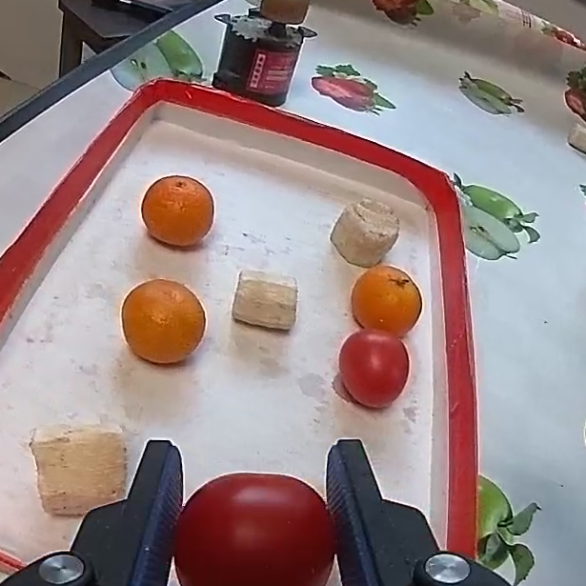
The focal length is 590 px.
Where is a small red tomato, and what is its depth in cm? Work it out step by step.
Pixel: (373, 357)
Opposite edges: (373, 330), (373, 408)
Span in the image = 408 - 330 = 78 px
True span ≈ 3.4 cm
Distance from the camera = focal length * true span / span in the image = 590 * 3.4 / 78 = 25.7 cm
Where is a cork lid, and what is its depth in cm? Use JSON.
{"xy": [283, 1], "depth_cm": 36.8}
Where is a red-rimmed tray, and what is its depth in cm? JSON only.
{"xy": [34, 353], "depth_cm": 23.5}
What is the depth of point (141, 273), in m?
0.279
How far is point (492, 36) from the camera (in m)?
0.612
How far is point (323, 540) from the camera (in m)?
0.107
